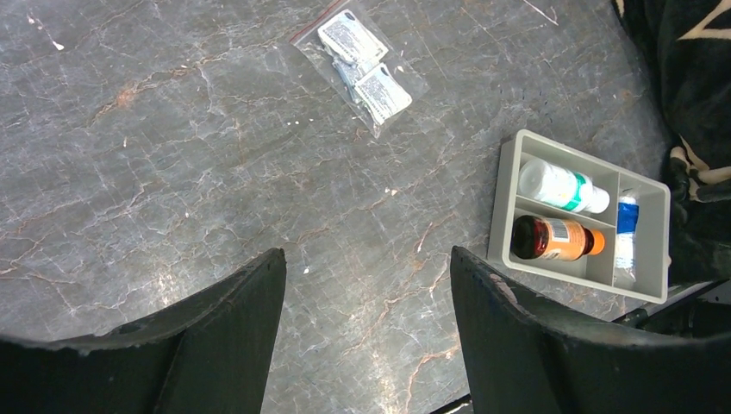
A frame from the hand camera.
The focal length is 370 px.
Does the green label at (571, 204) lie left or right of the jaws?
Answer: right
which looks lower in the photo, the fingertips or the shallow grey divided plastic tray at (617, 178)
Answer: the fingertips
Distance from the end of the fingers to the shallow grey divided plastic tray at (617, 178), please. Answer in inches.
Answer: 15.6in
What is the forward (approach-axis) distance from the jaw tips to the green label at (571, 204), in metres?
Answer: 0.167m
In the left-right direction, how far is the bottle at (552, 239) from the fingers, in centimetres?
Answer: right: 17.9cm
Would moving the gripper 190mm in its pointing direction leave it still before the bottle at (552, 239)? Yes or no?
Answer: no
